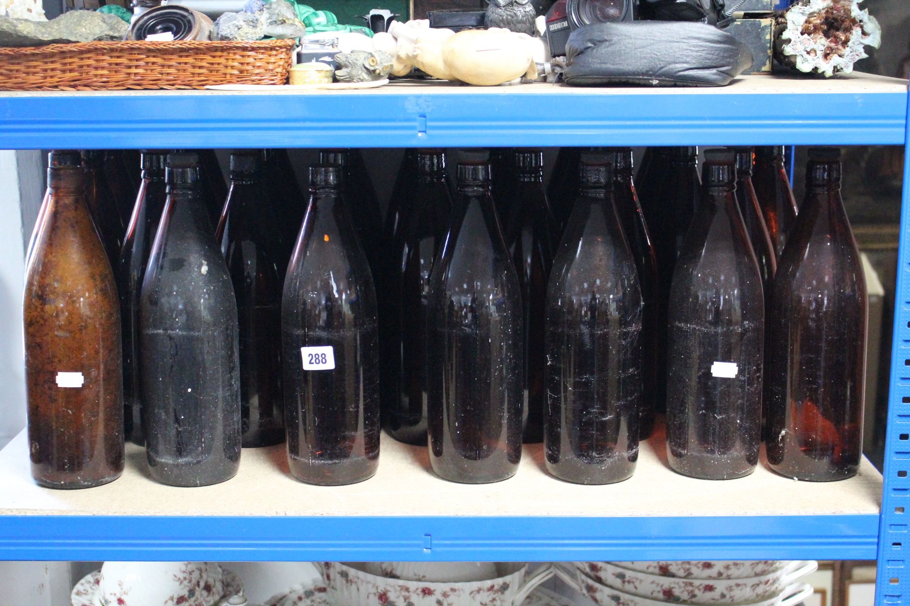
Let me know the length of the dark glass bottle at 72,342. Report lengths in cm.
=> 33.0 centimeters
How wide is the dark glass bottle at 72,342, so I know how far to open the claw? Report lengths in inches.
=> 3.6 inches
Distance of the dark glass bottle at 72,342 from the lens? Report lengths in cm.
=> 124.3 centimeters
